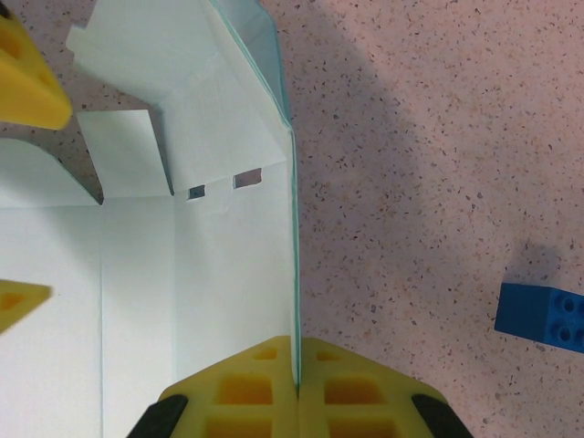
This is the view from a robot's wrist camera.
**In this picture, how far from the camera is the point at (199, 203) (inches)?**
6.3 inches

**Which sits further from the lens, the point at (64, 364) or the point at (416, 200)?**
the point at (416, 200)

**What's the length of the vector from the point at (568, 42) to the point at (450, 229) (inches)?**
6.9 inches

**Estimate, in the real 3D scene, the distance from the point at (268, 280) to the point at (385, 140). Report lengths in inches.**
6.1 inches

**Hey, which is nearer the camera, the point at (268, 280) or the point at (568, 42)?**
the point at (268, 280)

**Determine the distance from the point at (199, 203) to the point at (416, 200). Report lengths in inches.**
5.5 inches

**Checking: how far is the point at (385, 140) from my camera right now (inches)?**
9.1 inches

